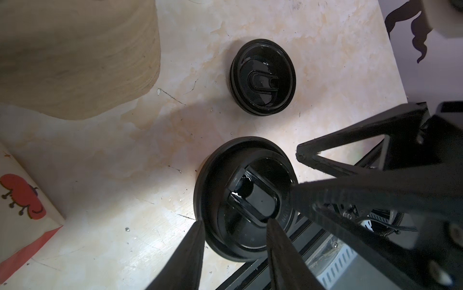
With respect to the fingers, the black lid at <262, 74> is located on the right.
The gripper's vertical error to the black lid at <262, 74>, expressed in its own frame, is 0.062 metres up.
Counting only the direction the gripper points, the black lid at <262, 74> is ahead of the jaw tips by 0.175 metres.
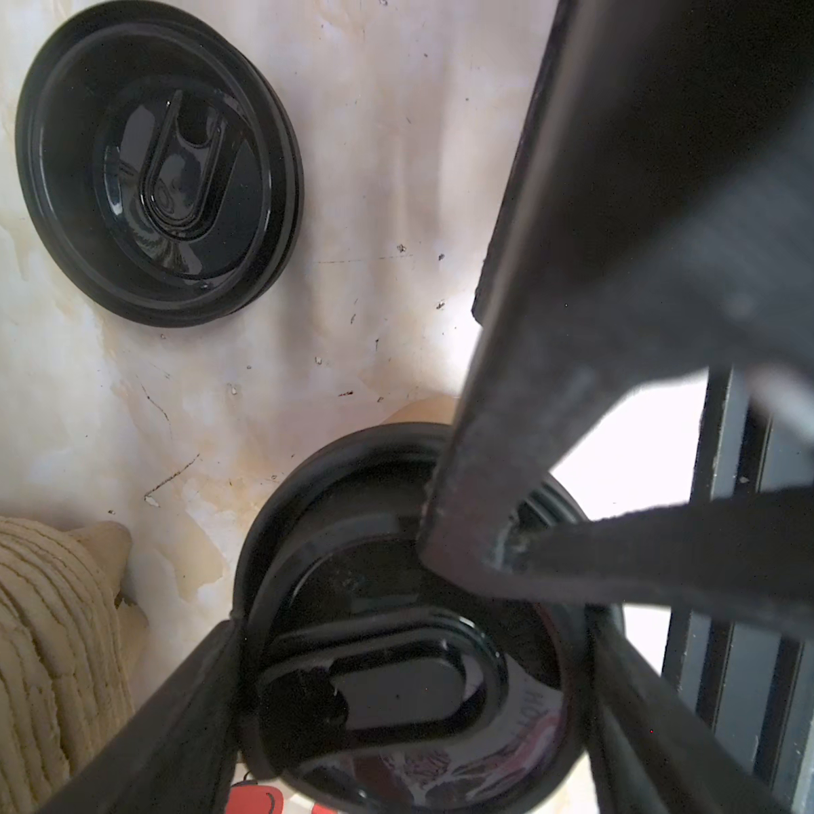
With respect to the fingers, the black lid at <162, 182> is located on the left.
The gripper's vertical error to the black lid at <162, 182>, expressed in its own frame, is 0.077 metres up.
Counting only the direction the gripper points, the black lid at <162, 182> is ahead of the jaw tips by 0.115 metres.
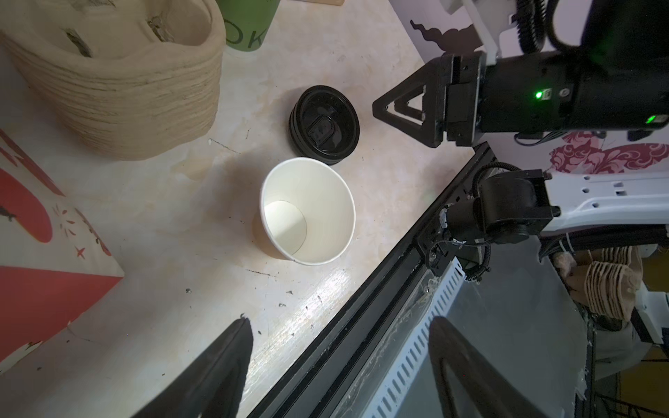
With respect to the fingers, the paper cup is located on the left.
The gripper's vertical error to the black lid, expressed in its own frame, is 0.030 metres up.
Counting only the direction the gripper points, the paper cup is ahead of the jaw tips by 0.178 metres.
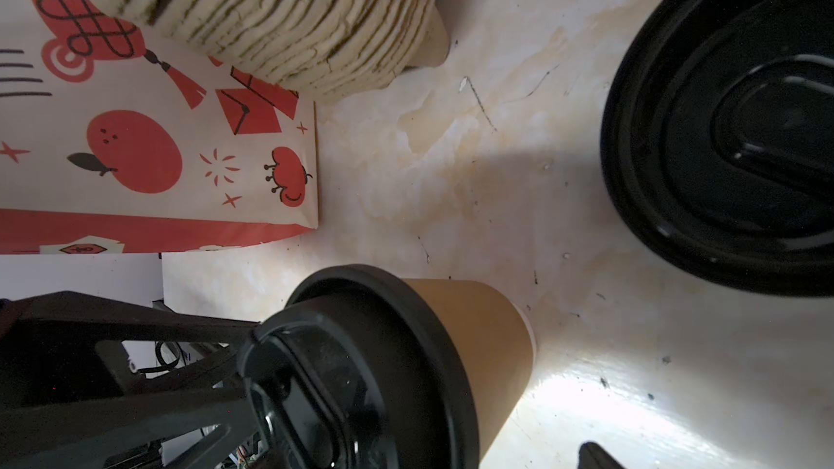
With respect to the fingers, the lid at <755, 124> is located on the right.
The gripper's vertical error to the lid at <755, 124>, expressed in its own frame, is 0.083 metres up.
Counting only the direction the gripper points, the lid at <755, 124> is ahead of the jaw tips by 0.044 metres.
